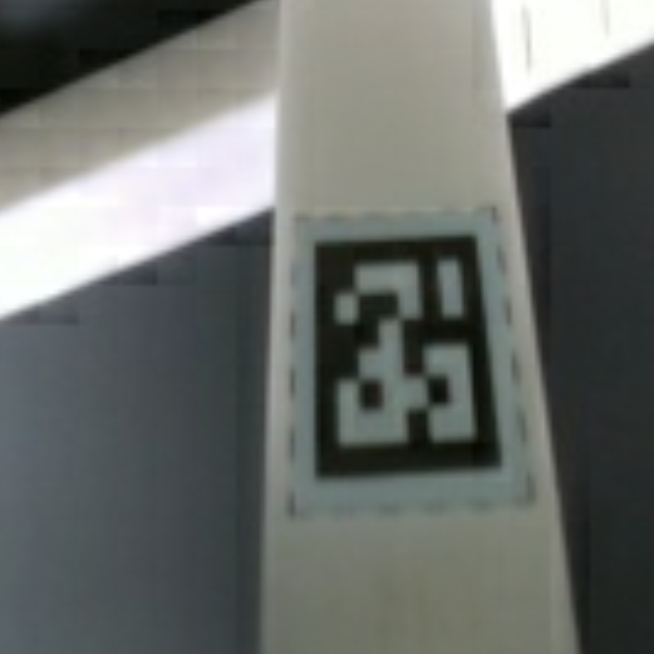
Estimate the camera's range to the surface at (184, 105). Use meters. No need to be exact. Format: JSON
Answer:
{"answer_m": 0.22}
Tell me how far into the scene the surface at (140, 76) sits, measured from the camera. Use meters. No need to be exact. Format: JSON
Answer:
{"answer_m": 0.23}
How far do you reckon the surface at (140, 76) is from the surface at (548, 277), in meters? No need to be exact. Format: JSON
Answer:
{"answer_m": 0.15}
What's the camera's distance to the surface at (204, 518), in meters? No need to be exact. Format: JSON
Answer:
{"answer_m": 0.33}
Range to the surface at (597, 572), in meters? No need to be exact. Format: JSON
Answer:
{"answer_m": 0.34}
Tell me if the surface at (164, 110) is nearer to the camera than 0.1 m. Format: JSON
Answer:
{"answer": false}
Say the depth of the surface at (90, 115). Use meters. No need to be exact. Format: JSON
Answer:
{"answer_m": 0.23}
